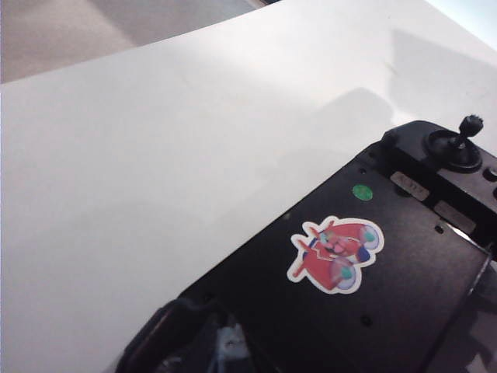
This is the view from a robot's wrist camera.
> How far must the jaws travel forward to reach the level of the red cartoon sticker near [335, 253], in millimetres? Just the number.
52
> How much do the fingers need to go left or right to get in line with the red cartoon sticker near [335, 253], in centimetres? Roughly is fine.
4 to the right
